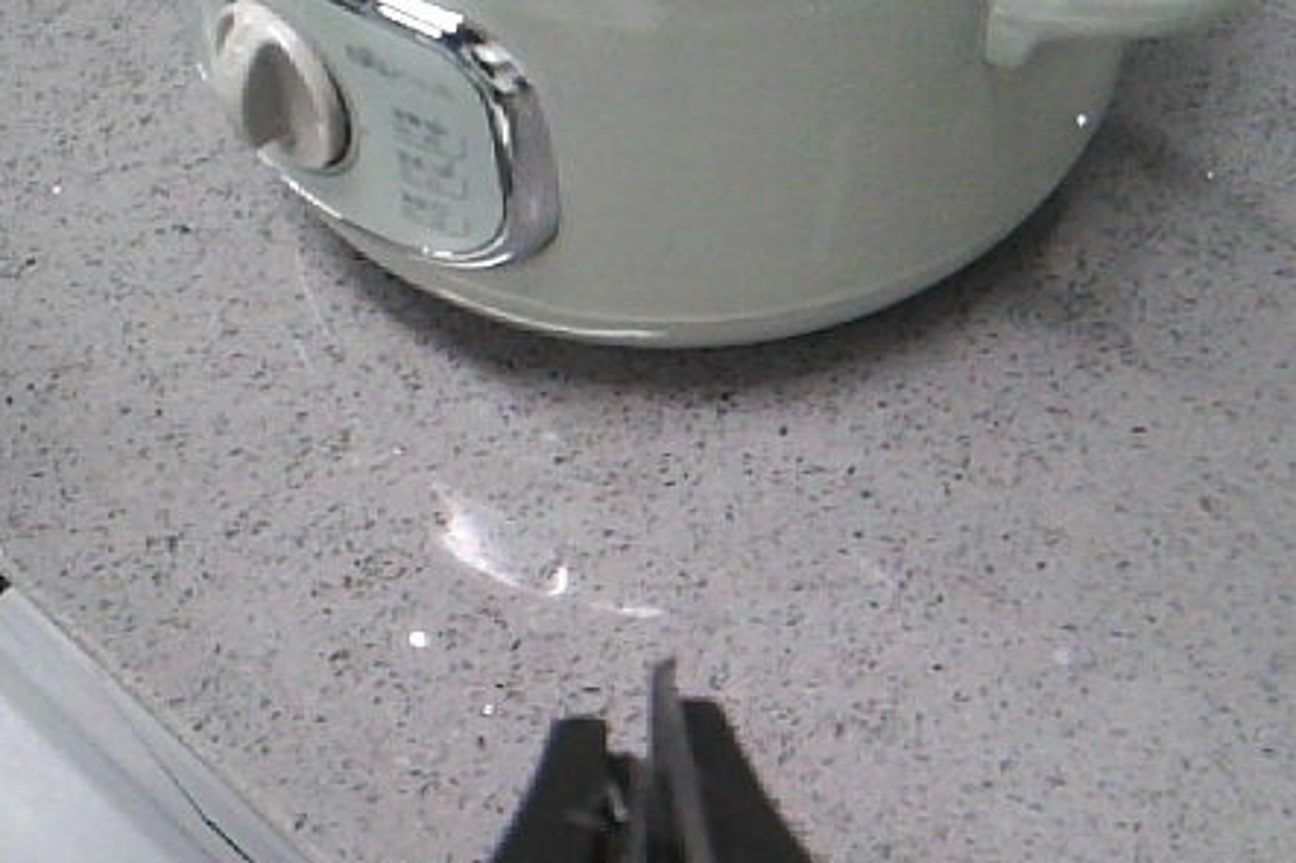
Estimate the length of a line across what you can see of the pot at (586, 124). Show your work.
True span ≈ 20.9 cm
Edges: (200, 52), (1119, 52)
Span in the image = 1119 − 200 = 919 px
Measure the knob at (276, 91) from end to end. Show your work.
True span ≈ 3.9 cm
Edges: (229, 2), (319, 170)
Span in the image = √((319 − 229)² + (170 − 2)²) = 191 px
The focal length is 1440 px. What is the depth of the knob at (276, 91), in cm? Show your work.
Distance from the camera = focal length × true span ÷ span in the image = 1440 × 3.9 ÷ 191 = 29.4 cm
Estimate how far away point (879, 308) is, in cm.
35.5
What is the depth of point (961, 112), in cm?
30.4
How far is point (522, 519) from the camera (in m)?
0.35
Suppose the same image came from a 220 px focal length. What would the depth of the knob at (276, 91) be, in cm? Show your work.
Distance from the camera = focal length × true span ÷ span in the image = 220 × 3.9 ÷ 191 = 4.5 cm
